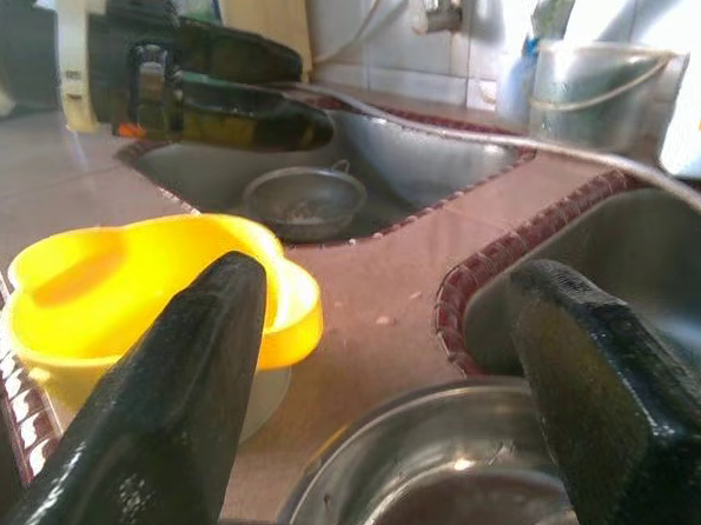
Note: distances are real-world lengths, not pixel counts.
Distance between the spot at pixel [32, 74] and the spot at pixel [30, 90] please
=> Best guess: 7 millimeters.
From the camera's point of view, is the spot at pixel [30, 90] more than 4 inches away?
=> yes
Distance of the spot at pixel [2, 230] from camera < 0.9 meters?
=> yes
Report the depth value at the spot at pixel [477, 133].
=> Close to 545 millimeters.
